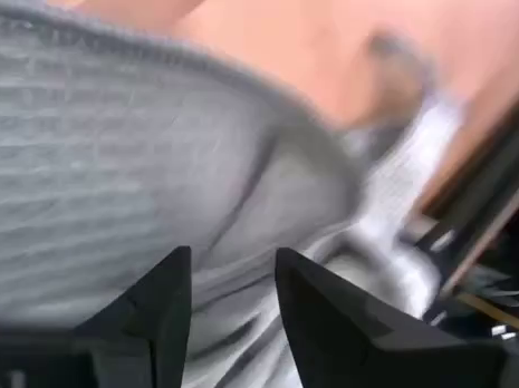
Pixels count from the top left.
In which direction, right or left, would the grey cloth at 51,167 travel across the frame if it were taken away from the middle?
Left
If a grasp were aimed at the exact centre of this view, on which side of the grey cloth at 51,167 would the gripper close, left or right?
Right
